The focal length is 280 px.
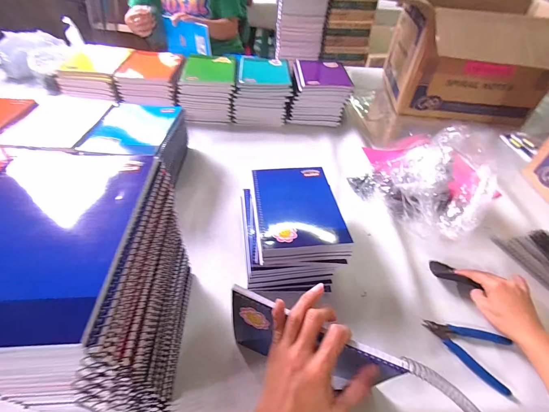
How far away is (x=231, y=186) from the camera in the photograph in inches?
26.14

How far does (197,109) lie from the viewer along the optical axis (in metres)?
0.829

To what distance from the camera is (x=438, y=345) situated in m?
0.425

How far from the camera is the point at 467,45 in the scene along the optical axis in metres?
0.684

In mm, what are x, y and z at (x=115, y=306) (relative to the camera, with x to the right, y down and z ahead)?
(-114, 72, 203)

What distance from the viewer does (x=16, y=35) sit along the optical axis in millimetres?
956

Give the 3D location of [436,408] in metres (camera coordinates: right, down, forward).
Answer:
(0.197, 0.246, 0.345)

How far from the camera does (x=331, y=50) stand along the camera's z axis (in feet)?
5.647

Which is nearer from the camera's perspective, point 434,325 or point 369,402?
point 369,402

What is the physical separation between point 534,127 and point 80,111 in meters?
1.478

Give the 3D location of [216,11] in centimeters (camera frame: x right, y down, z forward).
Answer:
(-24.5, -82.2, 120.5)

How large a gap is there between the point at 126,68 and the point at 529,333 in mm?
1104

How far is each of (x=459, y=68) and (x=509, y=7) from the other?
16.22 inches

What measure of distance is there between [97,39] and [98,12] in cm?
11.9

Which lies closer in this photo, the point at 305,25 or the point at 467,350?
the point at 467,350

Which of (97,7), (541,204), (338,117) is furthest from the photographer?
(97,7)

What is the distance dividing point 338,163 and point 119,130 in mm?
515

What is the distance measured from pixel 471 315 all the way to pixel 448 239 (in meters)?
0.124

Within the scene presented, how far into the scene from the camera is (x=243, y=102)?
811 millimetres

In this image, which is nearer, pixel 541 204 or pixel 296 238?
pixel 296 238

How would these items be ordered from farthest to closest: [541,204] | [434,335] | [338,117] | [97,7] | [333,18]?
[333,18], [97,7], [338,117], [541,204], [434,335]

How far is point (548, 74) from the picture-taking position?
78.2 centimetres

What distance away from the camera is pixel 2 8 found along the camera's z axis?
138.2cm
